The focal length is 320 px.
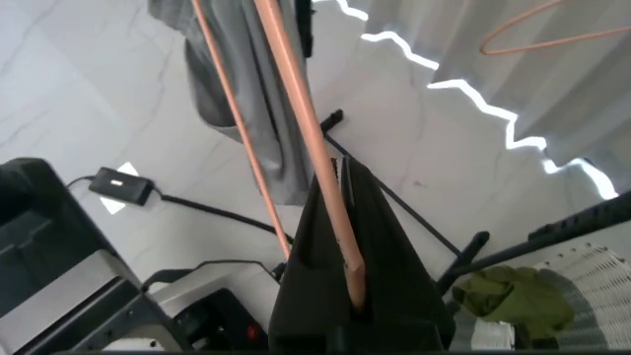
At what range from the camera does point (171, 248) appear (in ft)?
3.633

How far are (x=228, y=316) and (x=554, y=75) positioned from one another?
4.182 ft

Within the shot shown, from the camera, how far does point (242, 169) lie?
1245mm

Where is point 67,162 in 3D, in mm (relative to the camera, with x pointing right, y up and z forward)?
(-966, 60, 1231)

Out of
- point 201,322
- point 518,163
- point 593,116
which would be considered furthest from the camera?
point 518,163

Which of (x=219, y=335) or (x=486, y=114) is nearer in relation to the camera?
(x=219, y=335)

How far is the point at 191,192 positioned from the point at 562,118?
1373 millimetres

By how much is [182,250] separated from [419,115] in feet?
3.514

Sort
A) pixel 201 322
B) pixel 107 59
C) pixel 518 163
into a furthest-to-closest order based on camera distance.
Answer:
1. pixel 107 59
2. pixel 518 163
3. pixel 201 322

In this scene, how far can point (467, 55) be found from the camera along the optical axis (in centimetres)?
126.3

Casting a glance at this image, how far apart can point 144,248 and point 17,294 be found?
742 mm

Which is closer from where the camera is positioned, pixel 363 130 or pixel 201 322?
pixel 201 322

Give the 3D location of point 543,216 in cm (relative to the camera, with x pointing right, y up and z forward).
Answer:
(85.0, -14.4, 113.7)

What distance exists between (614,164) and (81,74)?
2174 millimetres

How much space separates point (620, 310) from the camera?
0.664m

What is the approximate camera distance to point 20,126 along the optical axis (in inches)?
50.81

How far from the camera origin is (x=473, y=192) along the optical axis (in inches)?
46.54

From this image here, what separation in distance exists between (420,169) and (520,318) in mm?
740

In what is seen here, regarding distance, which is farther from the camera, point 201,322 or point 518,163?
point 518,163

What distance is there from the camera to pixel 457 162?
1237 mm

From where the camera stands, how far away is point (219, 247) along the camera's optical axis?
1113mm

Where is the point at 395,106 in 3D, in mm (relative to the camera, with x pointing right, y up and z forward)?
(360, 302, 1353)

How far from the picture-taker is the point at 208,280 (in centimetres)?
81.3
